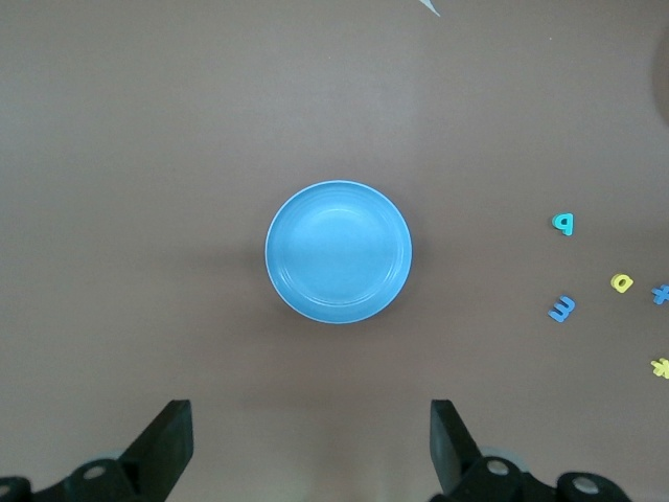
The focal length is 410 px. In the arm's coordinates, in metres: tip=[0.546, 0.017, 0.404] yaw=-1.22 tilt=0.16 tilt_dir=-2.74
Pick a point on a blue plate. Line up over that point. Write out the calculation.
Blue plate: pixel (338, 246)
Where the gripper would land: (327, 229)
Error right in the image: about 0.015 m
Error up in the image: about -0.024 m
Image right, in the arm's axes = (cos(yaw), sin(yaw)) = (cos(-1.22), sin(-1.22)) = (0.344, -0.939)
Image up, in the arm's axes = (-sin(yaw), cos(yaw)) = (0.939, 0.344)
Move = error right * image right + error up * image up = 0.015 * (0.344, -0.939) + (-0.024) * (0.939, 0.344) = (-0.017, -0.022) m
Target = tip + move = (0.546, 0.017) + (-0.017, -0.022) = (0.529, -0.005) m
Length of the move = sqrt((-0.017)^2 + (-0.022)^2) = 0.028 m
Lined up already (within 0.02 m)? 0.028 >= 0.02, so no
